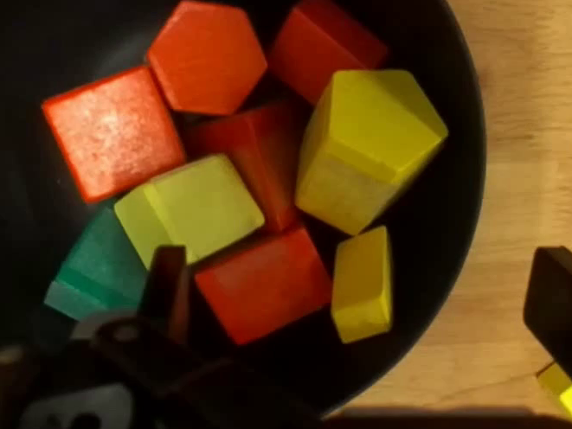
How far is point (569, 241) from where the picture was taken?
0.271 metres

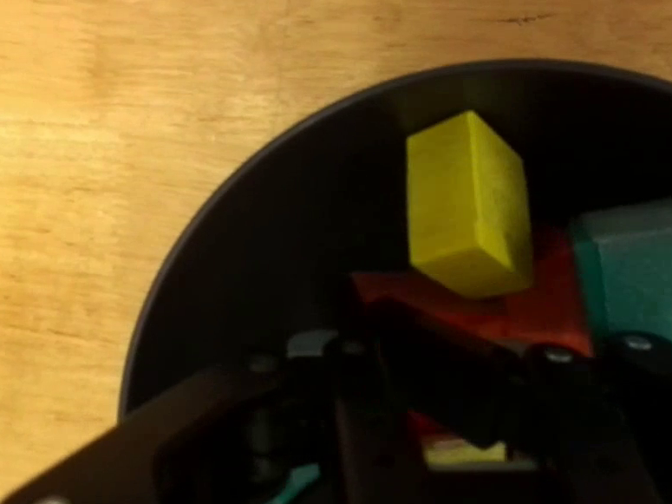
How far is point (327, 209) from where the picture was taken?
0.174 metres

